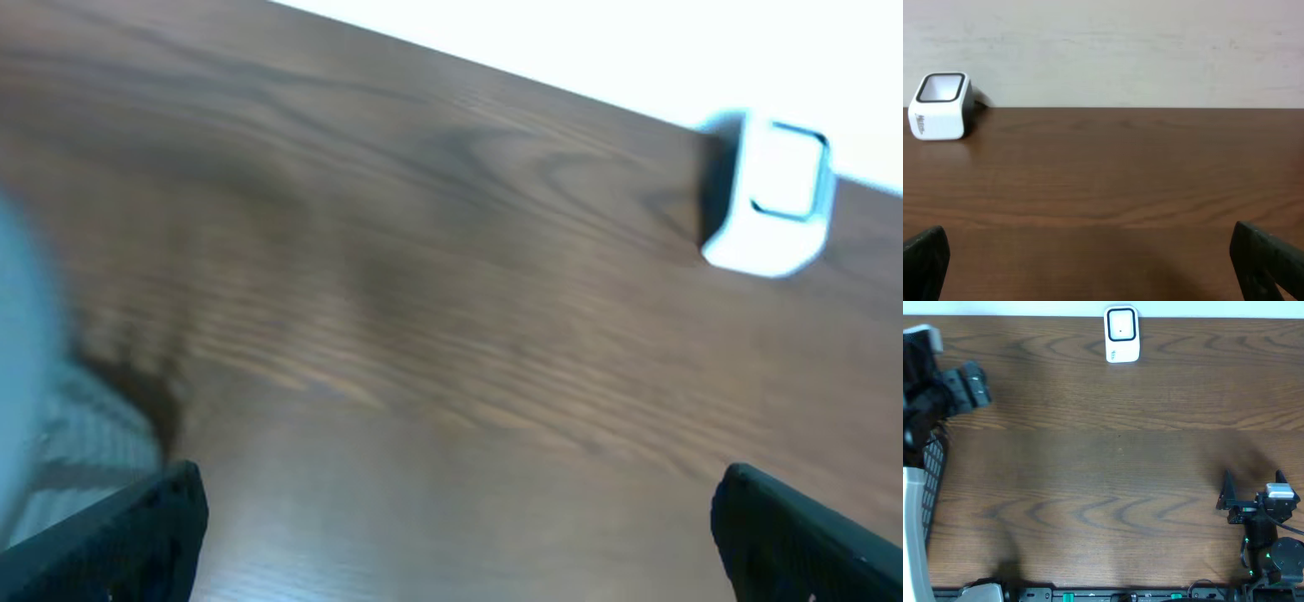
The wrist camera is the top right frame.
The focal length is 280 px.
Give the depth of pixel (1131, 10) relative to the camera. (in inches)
Seen from the camera, pixel (1131, 10) lies at a depth of 20.1 in.

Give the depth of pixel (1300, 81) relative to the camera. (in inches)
Seen from the camera, pixel (1300, 81) lies at a depth of 23.4 in.

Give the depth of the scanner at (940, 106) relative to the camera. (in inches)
Seen from the camera, the scanner at (940, 106) lies at a depth of 17.2 in.

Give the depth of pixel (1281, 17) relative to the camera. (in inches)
Seen from the camera, pixel (1281, 17) lies at a depth of 20.8 in.

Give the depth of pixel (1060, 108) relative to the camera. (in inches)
Seen from the camera, pixel (1060, 108) lies at a depth of 23.4 in.

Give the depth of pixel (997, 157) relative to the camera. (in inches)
Seen from the camera, pixel (997, 157) lies at a depth of 16.8 in.

